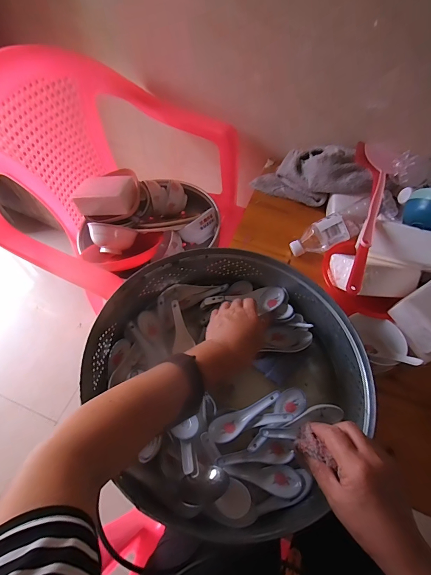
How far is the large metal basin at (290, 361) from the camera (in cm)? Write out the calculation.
Opposite edges: (80, 395), (376, 395)
True span ≈ 46.6 cm
Span in pixels = 376 - 80 = 296 px
Focal length ≈ 310 px
Depth = focal length × true span / span in pixels = 310 × 46.6 / 296 = 48.8 cm
